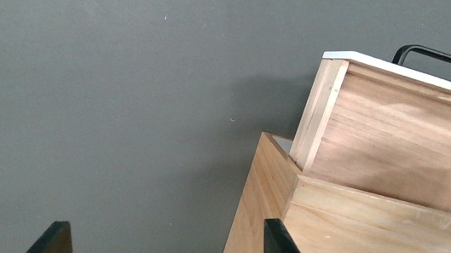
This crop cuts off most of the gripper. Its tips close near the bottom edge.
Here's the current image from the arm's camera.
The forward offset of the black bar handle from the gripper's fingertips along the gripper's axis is 24.8 cm.
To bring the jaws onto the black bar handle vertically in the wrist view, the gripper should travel 12.1 cm up.
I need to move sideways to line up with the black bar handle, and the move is 30.0 cm to the right.
